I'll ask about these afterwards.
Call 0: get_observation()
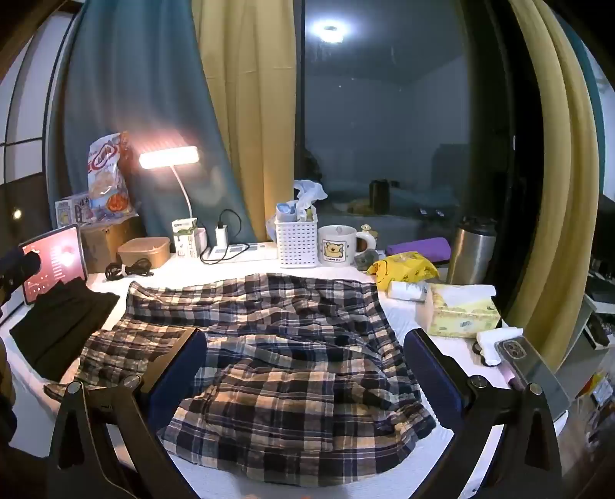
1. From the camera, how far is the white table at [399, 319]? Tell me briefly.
37.4 cm from the camera.
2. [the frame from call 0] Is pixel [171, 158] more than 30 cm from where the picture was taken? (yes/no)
yes
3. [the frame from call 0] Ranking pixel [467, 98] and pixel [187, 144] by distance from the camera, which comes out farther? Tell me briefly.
Pixel [467, 98] is further away.
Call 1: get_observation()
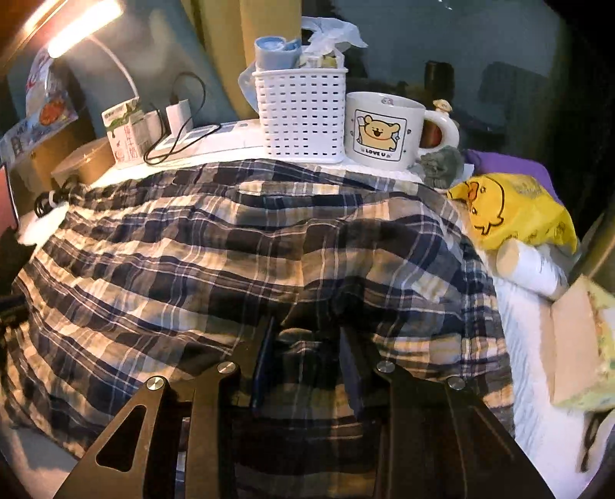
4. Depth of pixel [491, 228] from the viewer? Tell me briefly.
Approximately 14.6 cm.
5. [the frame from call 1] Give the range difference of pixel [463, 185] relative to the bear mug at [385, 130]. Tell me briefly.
Close to -3.7 cm.
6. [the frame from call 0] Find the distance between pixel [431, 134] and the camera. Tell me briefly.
Estimated at 73.0 cm.
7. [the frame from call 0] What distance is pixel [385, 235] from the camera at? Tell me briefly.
84.2 cm from the camera.
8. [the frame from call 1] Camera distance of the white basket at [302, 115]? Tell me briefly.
Roughly 21.5 cm.
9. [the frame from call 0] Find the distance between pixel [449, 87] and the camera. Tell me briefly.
63.3 cm, roughly.
